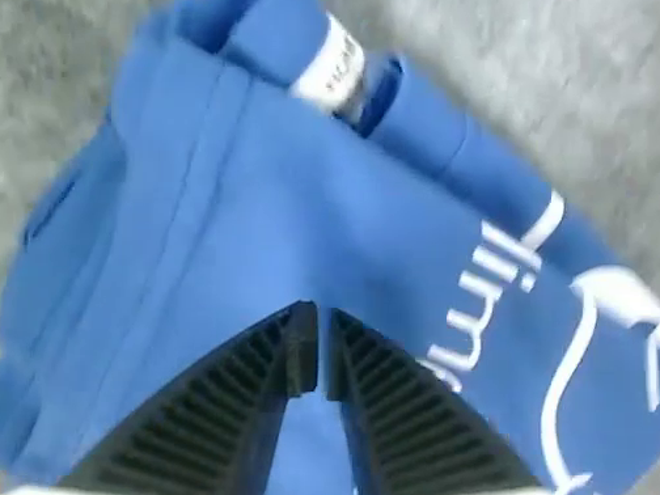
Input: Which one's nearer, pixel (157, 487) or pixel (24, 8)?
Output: pixel (157, 487)
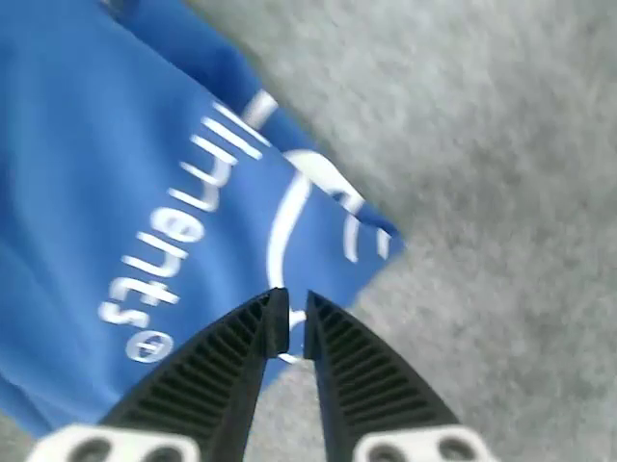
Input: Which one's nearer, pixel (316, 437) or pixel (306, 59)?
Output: pixel (306, 59)
